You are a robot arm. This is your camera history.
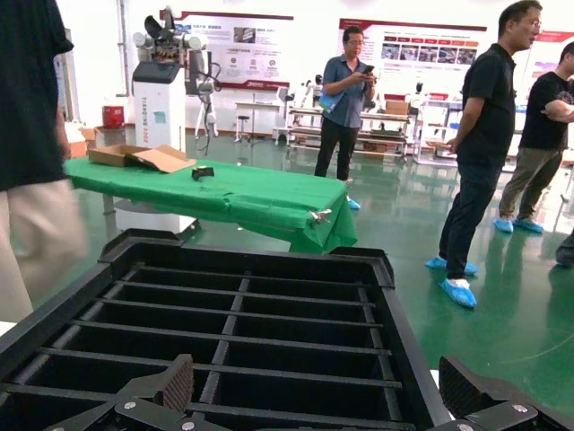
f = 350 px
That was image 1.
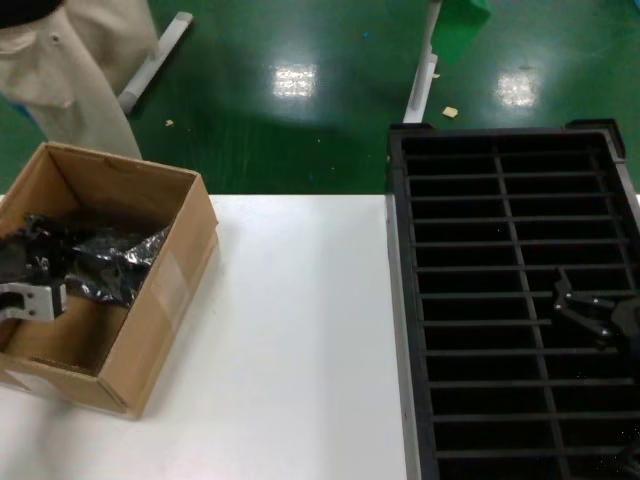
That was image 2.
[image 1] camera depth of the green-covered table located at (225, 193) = 1.23 meters
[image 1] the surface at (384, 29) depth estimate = 5.95 meters
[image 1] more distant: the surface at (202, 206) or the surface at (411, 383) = the surface at (202, 206)
